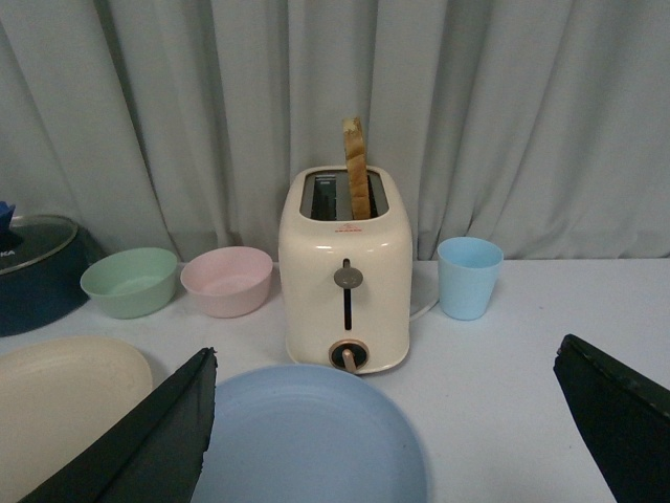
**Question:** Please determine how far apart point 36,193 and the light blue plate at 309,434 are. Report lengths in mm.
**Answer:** around 492mm

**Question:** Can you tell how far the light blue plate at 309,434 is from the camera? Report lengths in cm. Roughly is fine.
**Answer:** around 37cm

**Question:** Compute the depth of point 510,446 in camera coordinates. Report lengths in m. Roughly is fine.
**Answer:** around 0.36m

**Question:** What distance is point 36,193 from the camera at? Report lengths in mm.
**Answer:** around 560mm

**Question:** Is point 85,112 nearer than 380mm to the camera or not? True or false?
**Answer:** false

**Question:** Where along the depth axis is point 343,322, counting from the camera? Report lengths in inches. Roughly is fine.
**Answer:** around 15in

